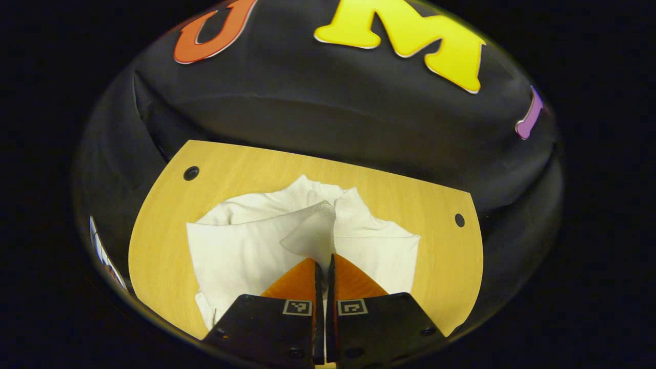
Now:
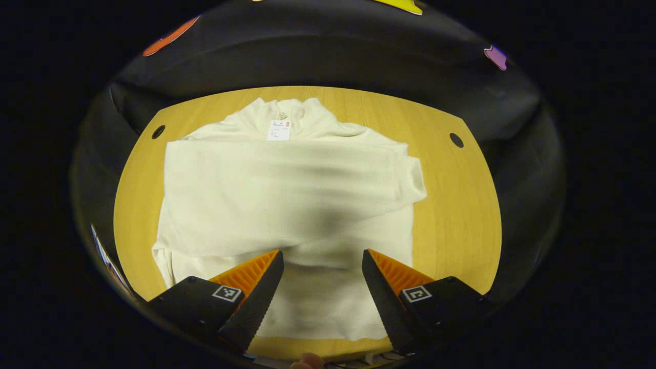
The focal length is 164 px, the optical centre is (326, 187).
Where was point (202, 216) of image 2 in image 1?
hidden
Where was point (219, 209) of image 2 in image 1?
hidden
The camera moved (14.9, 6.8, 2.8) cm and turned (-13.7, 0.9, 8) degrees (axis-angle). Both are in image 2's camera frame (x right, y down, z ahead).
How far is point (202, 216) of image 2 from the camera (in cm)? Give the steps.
Same point in image 1: hidden, so can't triangulate
Depth by eye ≈ 18.5 cm
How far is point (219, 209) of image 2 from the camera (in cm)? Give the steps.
Same point in image 1: hidden, so can't triangulate
Depth by eye ≈ 19.4 cm
